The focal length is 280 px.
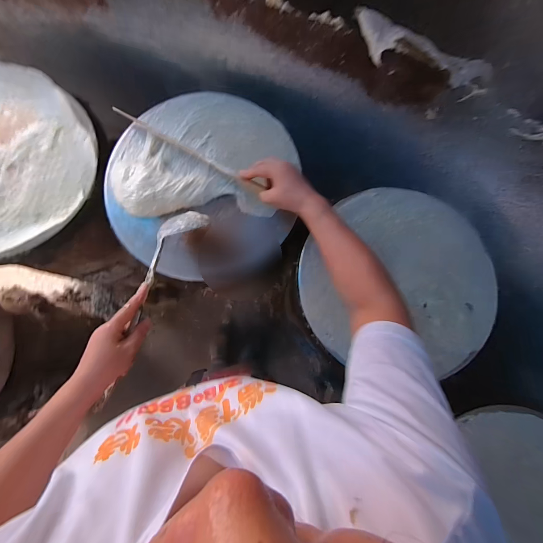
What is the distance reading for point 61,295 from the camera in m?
1.294

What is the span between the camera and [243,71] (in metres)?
0.638

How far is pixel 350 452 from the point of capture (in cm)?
21.2

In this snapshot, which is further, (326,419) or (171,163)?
(171,163)

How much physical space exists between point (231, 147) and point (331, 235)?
0.961 ft

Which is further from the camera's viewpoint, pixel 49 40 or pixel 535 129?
pixel 49 40

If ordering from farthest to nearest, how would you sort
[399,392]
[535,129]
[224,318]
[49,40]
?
[224,318] > [49,40] > [535,129] > [399,392]

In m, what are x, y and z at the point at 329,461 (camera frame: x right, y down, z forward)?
(0.045, 0.145, 0.215)

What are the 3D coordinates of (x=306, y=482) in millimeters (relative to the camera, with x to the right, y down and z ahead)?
(26, 156, 208)

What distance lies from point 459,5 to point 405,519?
923 mm

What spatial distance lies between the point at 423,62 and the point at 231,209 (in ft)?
1.318

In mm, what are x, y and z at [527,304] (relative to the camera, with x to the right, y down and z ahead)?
(649, 83, 714)

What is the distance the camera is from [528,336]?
0.745 m

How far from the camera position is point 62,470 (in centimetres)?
26.6

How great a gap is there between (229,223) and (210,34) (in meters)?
0.391

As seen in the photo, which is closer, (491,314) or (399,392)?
(399,392)

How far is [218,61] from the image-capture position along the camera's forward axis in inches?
24.71

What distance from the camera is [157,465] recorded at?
0.250 metres

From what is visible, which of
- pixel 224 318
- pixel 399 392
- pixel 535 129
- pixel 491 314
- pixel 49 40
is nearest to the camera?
pixel 399 392

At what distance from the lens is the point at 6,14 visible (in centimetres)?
60.3

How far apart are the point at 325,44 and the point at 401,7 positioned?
0.419 m

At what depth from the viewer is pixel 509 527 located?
0.490 meters

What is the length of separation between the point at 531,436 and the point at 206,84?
1.014 metres
